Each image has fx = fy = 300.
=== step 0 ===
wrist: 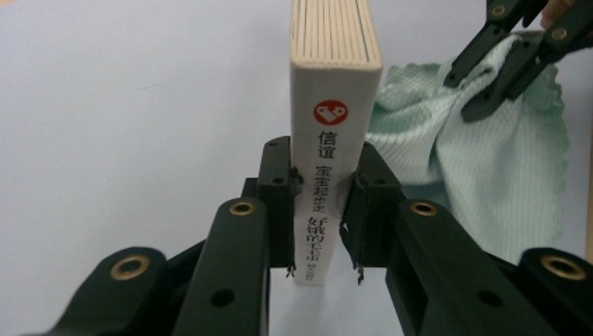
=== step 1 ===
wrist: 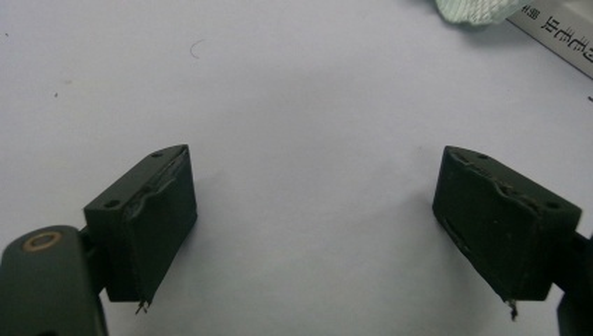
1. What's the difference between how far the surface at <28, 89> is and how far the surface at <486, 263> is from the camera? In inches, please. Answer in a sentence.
The front-to-back separation from the surface at <486, 263> back to the surface at <28, 89> is 2.1 inches.
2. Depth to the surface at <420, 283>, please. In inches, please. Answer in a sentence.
The z-distance from the camera to the surface at <420, 283> is 3.6 inches.
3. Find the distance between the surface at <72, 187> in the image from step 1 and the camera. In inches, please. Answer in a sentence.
Relative to the camera, the surface at <72, 187> in the image from step 1 sits at a depth of 4.1 inches.
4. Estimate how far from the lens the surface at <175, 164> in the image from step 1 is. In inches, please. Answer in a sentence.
The surface at <175, 164> in the image from step 1 sits 3.1 inches from the camera.
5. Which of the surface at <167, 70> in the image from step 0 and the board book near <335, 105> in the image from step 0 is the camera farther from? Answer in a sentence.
When the surface at <167, 70> in the image from step 0 and the board book near <335, 105> in the image from step 0 are compared by camera distance, the farther is the surface at <167, 70> in the image from step 0.
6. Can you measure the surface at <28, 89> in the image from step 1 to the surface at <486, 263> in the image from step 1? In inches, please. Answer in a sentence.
The estimated distance from the surface at <486, 263> in the image from step 1 to the surface at <28, 89> in the image from step 1 is 6.6 inches.
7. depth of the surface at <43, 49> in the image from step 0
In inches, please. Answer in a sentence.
Looking through the camera, the surface at <43, 49> in the image from step 0 is about 10.1 inches away.
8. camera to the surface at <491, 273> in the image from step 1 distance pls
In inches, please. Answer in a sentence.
The camera is separated from the surface at <491, 273> in the image from step 1 by 2.7 inches.
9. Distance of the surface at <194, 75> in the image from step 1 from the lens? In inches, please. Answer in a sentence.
From where the picture was taken, the surface at <194, 75> in the image from step 1 is about 4.9 inches away.
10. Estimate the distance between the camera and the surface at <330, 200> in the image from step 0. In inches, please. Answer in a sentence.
The picture puts the surface at <330, 200> in the image from step 0 at a depth of 3.7 inches.
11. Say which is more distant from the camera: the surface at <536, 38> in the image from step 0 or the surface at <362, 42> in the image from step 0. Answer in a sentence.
Of the surface at <536, 38> in the image from step 0 and the surface at <362, 42> in the image from step 0, the more distant from the viewpoint is the surface at <536, 38> in the image from step 0.
